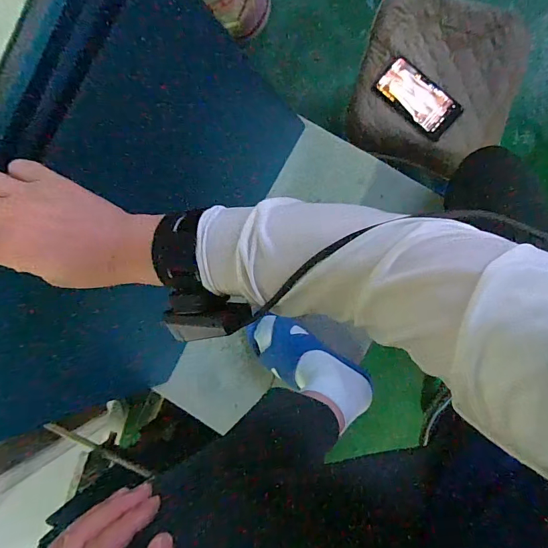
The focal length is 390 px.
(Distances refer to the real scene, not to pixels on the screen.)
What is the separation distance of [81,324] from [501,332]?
653 millimetres

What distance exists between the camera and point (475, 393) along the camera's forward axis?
0.171m

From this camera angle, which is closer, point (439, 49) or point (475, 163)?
point (475, 163)

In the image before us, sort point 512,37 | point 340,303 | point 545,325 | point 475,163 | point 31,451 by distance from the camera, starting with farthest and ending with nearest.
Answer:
point 31,451, point 512,37, point 475,163, point 340,303, point 545,325

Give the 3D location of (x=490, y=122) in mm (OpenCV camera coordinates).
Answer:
(416, -290, 675)

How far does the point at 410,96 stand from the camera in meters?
0.700

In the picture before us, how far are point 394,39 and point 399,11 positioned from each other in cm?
5.0

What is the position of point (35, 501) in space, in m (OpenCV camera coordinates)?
(-0.583, 0.574, 1.133)

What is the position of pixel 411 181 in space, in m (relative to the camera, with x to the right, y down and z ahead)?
(0.244, -0.162, 0.642)

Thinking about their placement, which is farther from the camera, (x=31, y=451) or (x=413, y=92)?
(x=31, y=451)

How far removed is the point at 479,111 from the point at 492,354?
688 millimetres

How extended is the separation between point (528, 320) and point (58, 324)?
0.644 metres

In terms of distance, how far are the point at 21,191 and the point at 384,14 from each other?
70.0 cm

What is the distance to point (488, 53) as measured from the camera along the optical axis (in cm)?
66.7

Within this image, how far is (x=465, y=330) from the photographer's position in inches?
6.68

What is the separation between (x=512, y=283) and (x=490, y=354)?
0.112ft

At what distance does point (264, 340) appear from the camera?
0.725m

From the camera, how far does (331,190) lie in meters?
0.707

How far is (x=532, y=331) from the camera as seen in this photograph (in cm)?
14.6

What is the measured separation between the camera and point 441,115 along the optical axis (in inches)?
27.08

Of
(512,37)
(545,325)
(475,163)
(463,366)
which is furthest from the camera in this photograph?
(512,37)

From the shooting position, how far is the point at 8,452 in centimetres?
106.0
